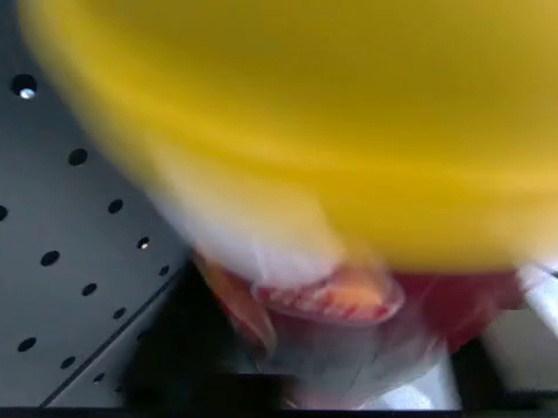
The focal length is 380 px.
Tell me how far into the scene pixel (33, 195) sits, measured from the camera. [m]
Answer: 0.108 meters
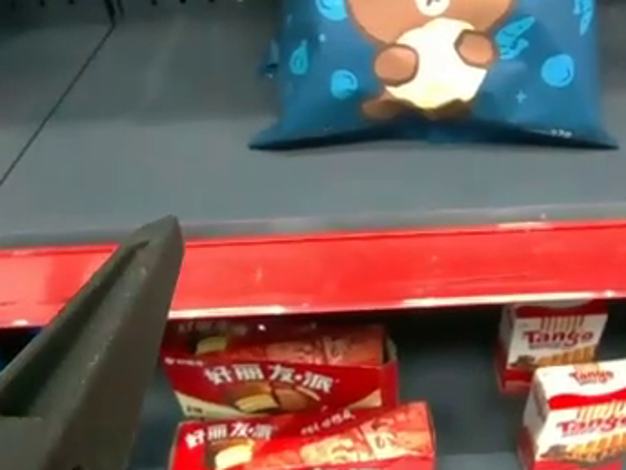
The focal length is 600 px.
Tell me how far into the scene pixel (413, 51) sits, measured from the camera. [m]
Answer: 0.317 meters
